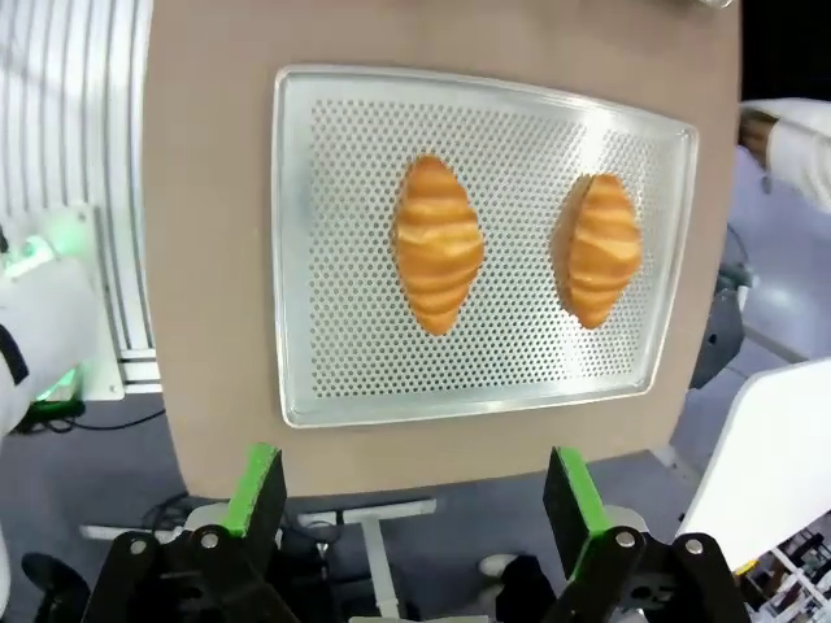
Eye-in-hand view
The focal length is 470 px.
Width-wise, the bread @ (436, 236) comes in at 6.8 cm.
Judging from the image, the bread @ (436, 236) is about 14.1 cm long.
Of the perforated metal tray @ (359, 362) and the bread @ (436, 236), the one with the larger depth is the perforated metal tray.
